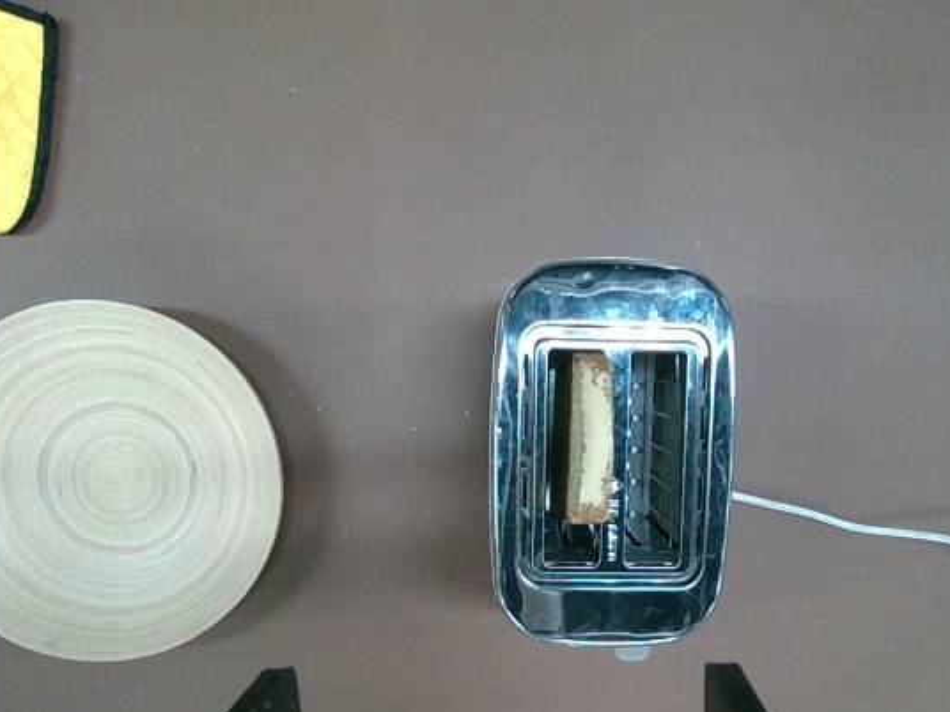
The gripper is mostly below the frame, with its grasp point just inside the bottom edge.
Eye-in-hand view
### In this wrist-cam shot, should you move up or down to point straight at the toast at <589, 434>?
up

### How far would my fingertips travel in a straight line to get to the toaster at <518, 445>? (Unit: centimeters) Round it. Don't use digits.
twenty-seven centimetres

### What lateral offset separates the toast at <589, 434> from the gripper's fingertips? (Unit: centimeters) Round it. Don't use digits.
right four centimetres

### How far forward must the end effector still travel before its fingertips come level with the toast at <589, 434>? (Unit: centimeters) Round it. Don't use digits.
twenty-six centimetres

